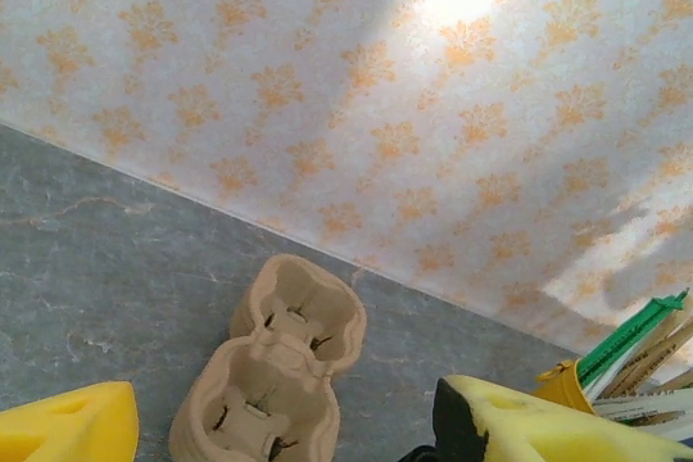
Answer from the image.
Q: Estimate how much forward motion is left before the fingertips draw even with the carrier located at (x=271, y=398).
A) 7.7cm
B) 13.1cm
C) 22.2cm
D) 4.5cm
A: C
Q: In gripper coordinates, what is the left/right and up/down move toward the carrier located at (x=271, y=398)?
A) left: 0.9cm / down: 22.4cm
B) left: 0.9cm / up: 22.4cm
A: A
